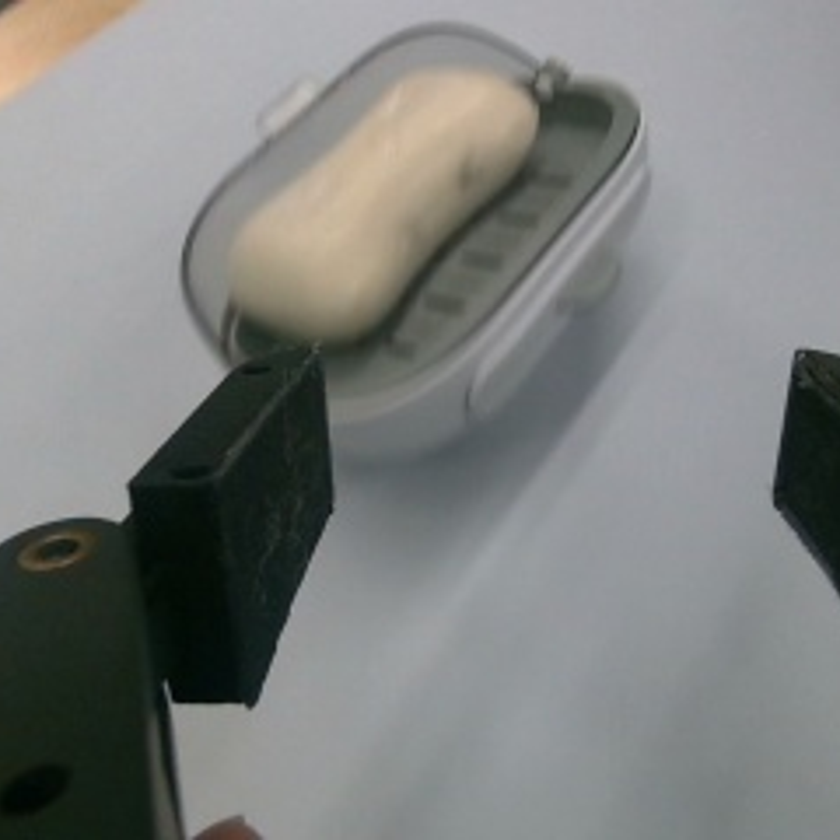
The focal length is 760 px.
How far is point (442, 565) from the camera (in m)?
0.208
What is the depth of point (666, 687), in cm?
19.8
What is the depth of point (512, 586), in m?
0.207
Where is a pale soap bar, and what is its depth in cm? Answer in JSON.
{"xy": [334, 246], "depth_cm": 17.0}
